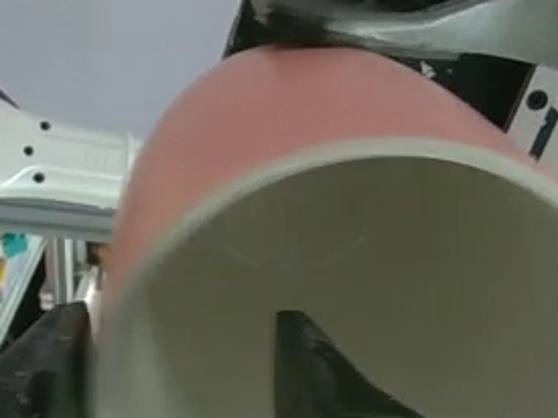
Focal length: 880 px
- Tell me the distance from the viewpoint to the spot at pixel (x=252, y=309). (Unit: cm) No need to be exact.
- 20 cm
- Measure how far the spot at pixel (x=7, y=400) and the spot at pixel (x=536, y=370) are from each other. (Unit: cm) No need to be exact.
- 10 cm
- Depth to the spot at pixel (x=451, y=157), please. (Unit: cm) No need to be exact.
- 12 cm
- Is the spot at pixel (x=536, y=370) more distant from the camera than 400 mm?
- No
